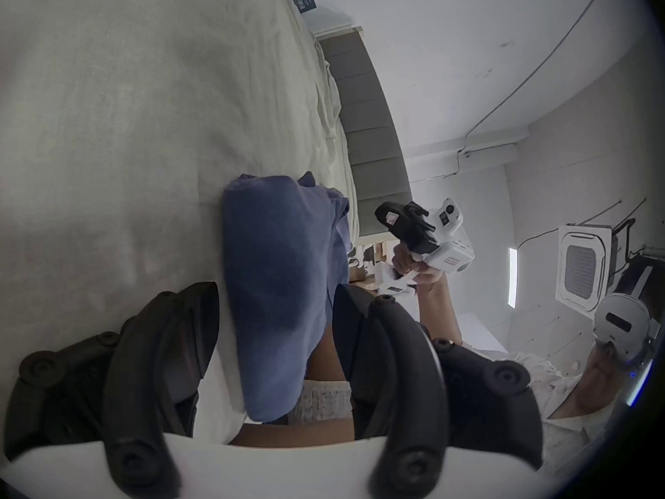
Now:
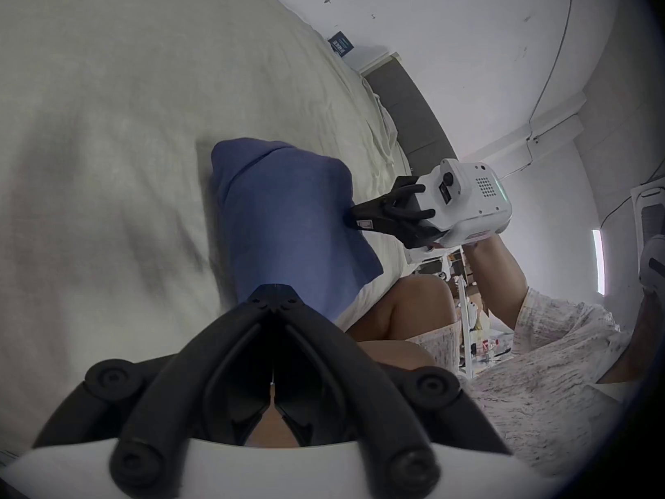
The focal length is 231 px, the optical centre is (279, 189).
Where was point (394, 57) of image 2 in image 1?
[357, 30]
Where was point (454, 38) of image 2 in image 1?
[425, 34]
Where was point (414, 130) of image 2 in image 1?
[360, 110]
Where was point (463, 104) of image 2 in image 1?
[409, 102]
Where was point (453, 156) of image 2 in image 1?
[398, 147]
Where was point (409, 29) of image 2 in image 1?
[382, 8]
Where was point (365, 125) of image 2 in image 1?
[313, 84]
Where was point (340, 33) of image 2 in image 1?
out of view
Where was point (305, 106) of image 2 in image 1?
[239, 7]
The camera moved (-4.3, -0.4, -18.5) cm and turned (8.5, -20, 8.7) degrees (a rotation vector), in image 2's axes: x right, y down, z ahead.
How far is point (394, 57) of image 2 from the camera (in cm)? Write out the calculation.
Same point in image 1: (357, 30)
Lens distortion: too large to triangulate
Depth: about 122.2 cm
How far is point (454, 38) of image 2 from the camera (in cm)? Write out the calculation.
Same point in image 1: (425, 34)
Lens distortion: too large to triangulate
Depth: about 113.1 cm
